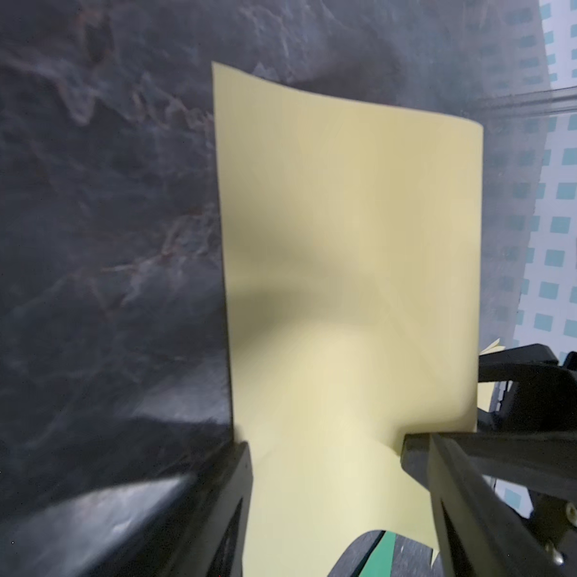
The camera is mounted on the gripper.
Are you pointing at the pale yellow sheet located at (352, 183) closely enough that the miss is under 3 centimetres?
no

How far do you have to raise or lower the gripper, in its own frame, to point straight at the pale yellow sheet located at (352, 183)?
up by 0.066 metres

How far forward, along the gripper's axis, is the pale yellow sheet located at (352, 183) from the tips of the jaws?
0.049 metres

